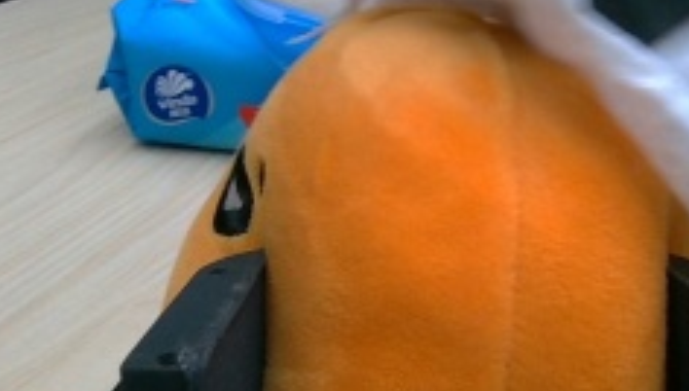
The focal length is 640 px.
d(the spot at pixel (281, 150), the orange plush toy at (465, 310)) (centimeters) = 3.4
